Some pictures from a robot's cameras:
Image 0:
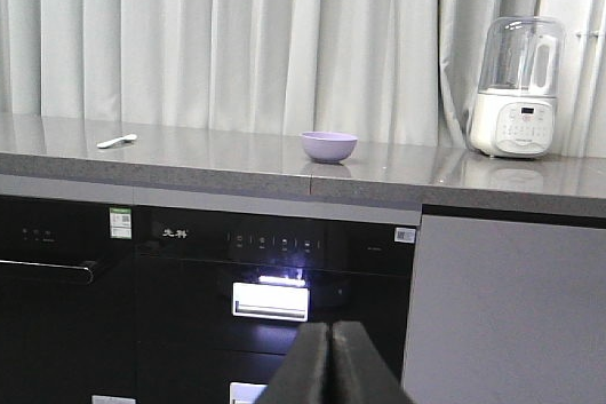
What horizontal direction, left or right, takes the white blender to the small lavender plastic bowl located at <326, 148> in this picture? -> Left
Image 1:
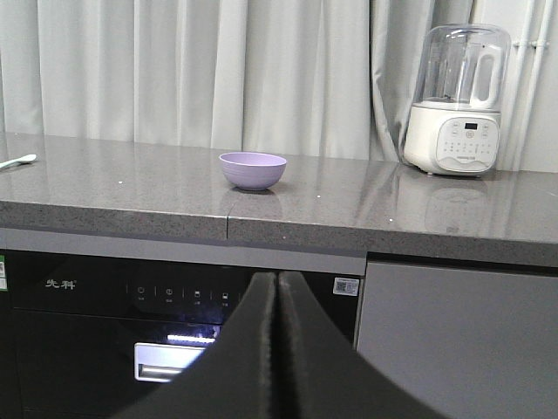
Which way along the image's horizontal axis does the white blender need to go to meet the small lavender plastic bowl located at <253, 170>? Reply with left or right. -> Left
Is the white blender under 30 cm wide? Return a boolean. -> True
